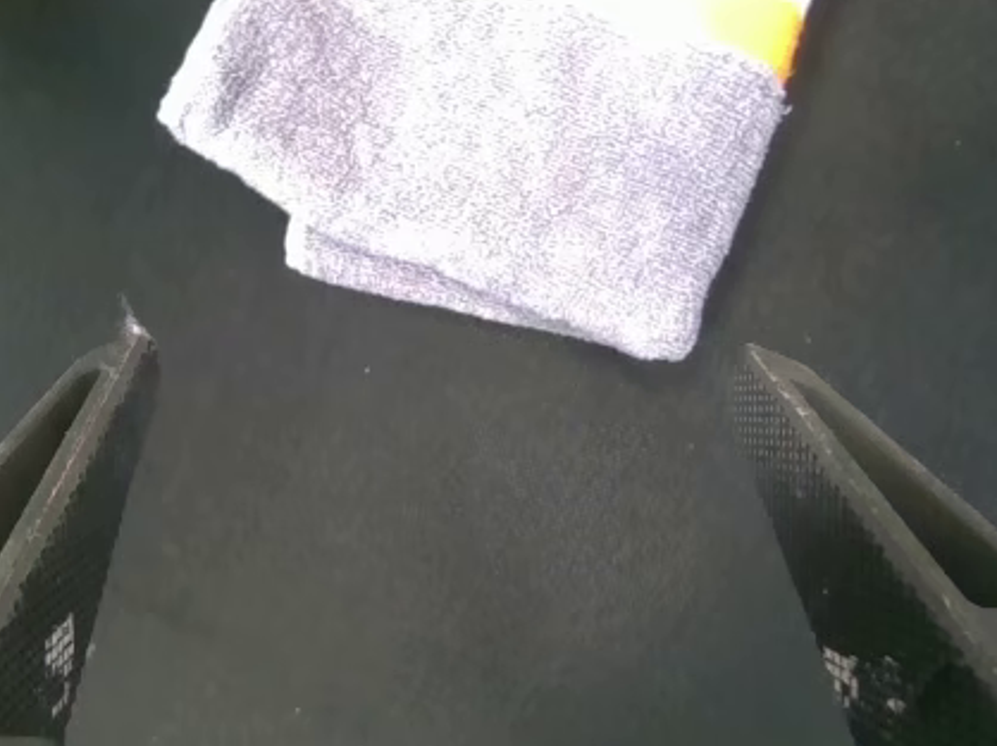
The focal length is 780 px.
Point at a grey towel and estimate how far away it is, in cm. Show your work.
Pixel: (504, 151)
Edge pixels: (185, 60), (732, 228)
Apparent size = √((732 - 185)² + (228 - 60)²) = 572 px
True size ≈ 16.7 cm
Distance from the camera = focal length · true size / apparent size = 780 · 16.7 / 572 = 22.8 cm
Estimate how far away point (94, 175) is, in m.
0.291
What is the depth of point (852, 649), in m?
0.091
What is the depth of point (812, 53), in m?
0.258
